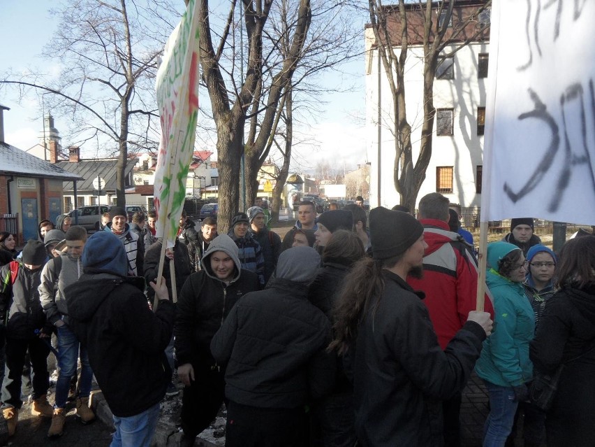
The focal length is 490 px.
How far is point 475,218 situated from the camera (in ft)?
94.8

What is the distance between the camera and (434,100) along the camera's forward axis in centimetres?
3155

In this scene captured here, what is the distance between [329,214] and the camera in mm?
4668

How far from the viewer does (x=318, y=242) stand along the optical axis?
15.6ft

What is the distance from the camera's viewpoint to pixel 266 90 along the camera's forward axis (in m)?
9.49

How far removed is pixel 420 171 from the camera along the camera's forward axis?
1883 cm

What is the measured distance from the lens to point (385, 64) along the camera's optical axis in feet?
57.2

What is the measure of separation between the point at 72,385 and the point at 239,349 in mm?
3448

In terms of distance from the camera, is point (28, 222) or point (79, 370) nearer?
point (79, 370)

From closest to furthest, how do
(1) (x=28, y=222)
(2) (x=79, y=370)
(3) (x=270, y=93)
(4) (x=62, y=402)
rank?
(4) (x=62, y=402) → (2) (x=79, y=370) → (3) (x=270, y=93) → (1) (x=28, y=222)

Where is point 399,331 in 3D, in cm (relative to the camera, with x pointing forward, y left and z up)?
(200, -41, -44)

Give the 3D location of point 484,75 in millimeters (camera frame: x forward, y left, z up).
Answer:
(30609, -11557, 9116)

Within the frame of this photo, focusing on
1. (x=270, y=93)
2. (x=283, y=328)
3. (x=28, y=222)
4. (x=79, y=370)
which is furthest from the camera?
(x=28, y=222)

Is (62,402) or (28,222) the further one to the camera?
(28,222)

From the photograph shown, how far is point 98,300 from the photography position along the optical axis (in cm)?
291

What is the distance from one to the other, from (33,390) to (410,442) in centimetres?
431

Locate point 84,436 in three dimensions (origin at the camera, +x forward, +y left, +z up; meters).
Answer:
(4.43, 1.91, -1.91)

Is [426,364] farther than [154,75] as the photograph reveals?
No

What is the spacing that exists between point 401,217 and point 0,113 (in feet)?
103

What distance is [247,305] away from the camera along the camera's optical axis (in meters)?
2.71

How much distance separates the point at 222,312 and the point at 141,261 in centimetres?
368

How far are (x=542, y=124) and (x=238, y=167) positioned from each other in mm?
6905

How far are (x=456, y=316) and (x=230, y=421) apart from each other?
1505 millimetres
